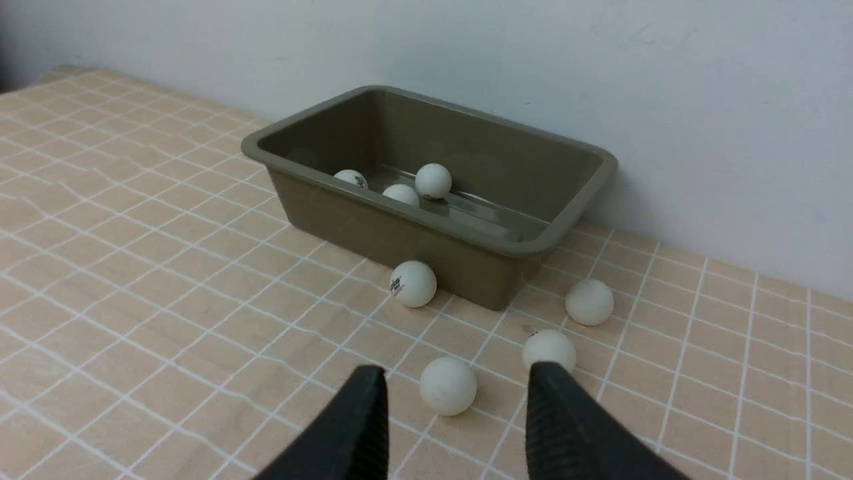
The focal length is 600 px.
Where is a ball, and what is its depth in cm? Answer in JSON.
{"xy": [448, 381], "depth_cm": 41.1}
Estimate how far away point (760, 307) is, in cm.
56.9
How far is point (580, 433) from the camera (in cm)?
8.7
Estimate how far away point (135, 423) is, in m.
0.404
